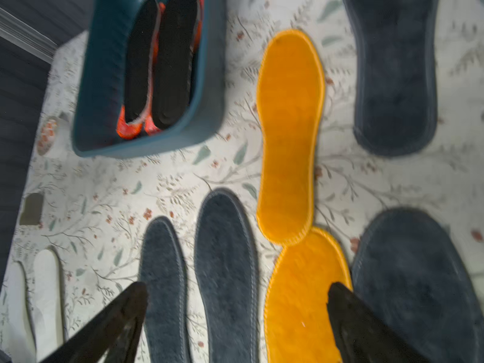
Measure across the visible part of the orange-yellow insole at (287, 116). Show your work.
Physical size ≈ 23.5 cm
Edge pixels: (276, 243), (296, 30)
Size in the image = √((296 − 276)² + (243 − 30)²) = 214 px
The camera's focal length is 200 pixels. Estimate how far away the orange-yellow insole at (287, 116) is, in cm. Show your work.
Distance from the camera = focal length × physical size ÷ size in the image = 200 × 23.5 ÷ 214 = 22.0 cm
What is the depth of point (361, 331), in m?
0.071
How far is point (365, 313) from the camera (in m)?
0.071
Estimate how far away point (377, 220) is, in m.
0.180
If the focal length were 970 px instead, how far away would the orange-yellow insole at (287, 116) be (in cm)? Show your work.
Distance from the camera = focal length × physical size ÷ size in the image = 970 × 23.5 ÷ 214 = 106.5 cm
